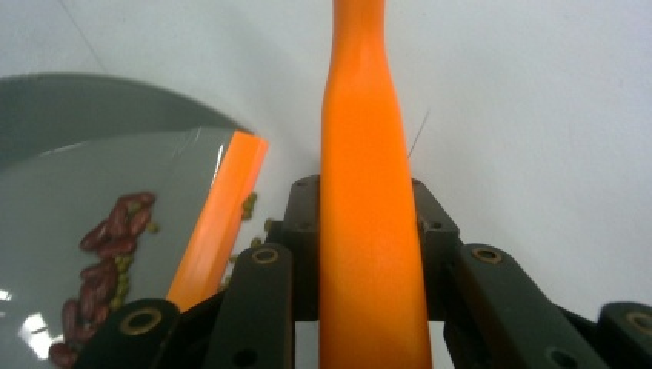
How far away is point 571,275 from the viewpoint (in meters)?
0.13

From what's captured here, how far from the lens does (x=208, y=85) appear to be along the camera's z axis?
184mm

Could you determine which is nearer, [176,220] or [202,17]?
[176,220]

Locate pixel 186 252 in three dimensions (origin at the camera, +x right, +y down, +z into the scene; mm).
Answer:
(-57, 29, 138)

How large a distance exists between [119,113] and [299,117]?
96 mm

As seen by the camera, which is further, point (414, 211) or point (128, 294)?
point (128, 294)

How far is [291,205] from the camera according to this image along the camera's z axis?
0.295 feet

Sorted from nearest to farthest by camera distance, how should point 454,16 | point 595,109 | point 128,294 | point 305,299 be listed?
point 305,299
point 128,294
point 595,109
point 454,16

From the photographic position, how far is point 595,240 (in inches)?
5.48

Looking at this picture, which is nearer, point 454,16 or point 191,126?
point 191,126

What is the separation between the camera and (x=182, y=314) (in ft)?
0.21

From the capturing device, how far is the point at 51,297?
0.14 m

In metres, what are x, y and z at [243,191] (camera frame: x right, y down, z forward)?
(-0.037, 0.003, 0.153)

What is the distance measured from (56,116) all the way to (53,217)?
52 mm

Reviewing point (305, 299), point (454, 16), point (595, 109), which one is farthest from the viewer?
point (454, 16)

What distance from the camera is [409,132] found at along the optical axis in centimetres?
16.5

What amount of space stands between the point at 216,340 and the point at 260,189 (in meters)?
0.11

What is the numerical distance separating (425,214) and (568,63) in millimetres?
160

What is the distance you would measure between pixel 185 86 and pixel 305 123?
73 mm

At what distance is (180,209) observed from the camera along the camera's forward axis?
15.4 centimetres

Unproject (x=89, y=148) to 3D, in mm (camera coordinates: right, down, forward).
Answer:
(-121, -18, 171)

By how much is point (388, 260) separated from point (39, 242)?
16.4cm

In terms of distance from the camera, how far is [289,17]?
0.20 m
